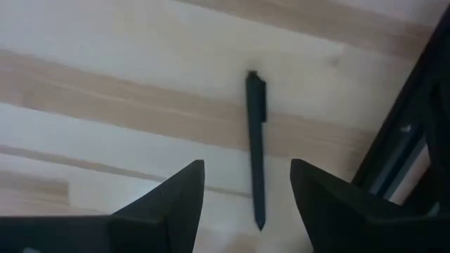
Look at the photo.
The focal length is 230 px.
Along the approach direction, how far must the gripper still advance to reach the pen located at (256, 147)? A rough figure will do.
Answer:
approx. 2 inches
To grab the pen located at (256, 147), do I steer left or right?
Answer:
right
